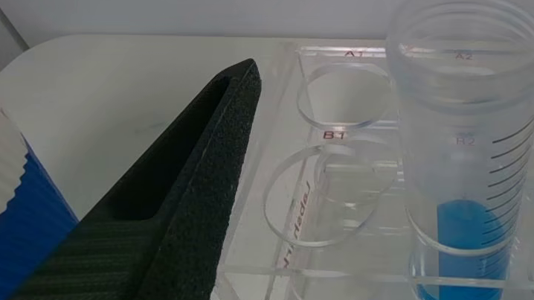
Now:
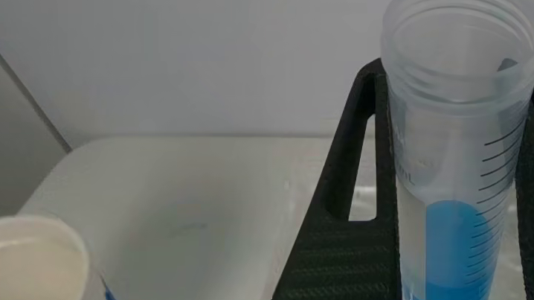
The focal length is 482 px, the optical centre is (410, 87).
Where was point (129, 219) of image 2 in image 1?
[84, 119]
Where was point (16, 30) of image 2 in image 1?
out of view
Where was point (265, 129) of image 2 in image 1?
[247, 26]
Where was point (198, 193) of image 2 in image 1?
[167, 94]
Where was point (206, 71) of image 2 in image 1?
out of view
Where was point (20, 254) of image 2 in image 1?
out of view
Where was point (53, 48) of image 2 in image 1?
out of view
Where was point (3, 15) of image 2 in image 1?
out of view
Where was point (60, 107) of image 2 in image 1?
out of view
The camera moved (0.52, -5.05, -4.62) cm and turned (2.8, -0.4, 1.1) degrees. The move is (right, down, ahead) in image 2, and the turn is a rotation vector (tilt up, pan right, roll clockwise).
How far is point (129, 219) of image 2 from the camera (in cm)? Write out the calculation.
In image 1: (84, 119)
Lens distortion: small
Without the rotation = (84, 119) rotated by (-2.8, 0.4, -1.1) degrees = (88, 149)
Disparity in y = 149 - 219 = -70 px
Pixels from centre = 149 - 87 = 62 px
Depth = (focal length * move down - pixels from centre * move ahead) / disparity = (482 * (-5.05) - 62 * (-4.62)) / (-70) = (-2434.1 - (-286.44)) / (-70) = -2147.66 / (-70) = 30.7 cm
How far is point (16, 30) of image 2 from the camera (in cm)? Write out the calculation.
In image 1: out of view, so can't triangulate
Depth by eye ~ 29.3 cm
